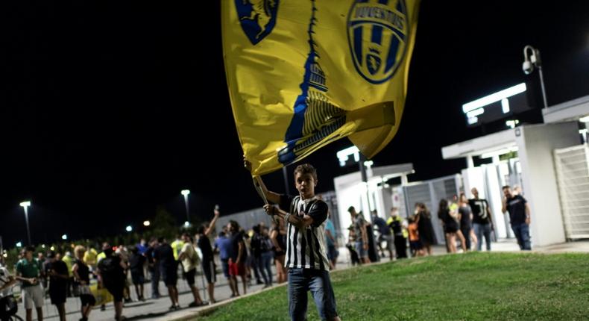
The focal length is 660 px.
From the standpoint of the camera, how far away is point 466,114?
29734 millimetres

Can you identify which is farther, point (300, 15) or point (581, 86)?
point (581, 86)

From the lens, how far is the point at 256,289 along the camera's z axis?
1966 centimetres

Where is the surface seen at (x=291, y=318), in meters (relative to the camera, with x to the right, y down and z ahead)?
(-0.03, 1.57, 6.55)

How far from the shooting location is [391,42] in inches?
250

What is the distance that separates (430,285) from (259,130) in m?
6.69

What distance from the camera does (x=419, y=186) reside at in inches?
1040

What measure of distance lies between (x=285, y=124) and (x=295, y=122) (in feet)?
0.35

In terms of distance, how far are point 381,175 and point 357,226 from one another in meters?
11.1

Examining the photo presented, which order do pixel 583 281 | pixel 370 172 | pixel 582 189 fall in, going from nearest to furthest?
pixel 583 281 < pixel 582 189 < pixel 370 172

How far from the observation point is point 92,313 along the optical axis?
63.4ft

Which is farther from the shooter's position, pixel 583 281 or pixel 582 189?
pixel 582 189

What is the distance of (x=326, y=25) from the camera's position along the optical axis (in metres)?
6.45

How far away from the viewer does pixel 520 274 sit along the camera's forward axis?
11.7 metres

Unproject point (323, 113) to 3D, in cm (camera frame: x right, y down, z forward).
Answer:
(28, -46, 635)

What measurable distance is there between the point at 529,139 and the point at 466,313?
11120 mm

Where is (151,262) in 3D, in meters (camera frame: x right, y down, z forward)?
(-5.06, 3.60, 23.25)

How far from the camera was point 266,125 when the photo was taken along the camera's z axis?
6.46 metres

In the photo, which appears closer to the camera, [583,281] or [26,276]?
[583,281]

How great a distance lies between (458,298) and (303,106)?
16.3 ft

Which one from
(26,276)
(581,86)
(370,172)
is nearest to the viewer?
(26,276)

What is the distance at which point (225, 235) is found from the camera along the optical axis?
18.7 metres

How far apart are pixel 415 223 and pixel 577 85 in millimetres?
46553
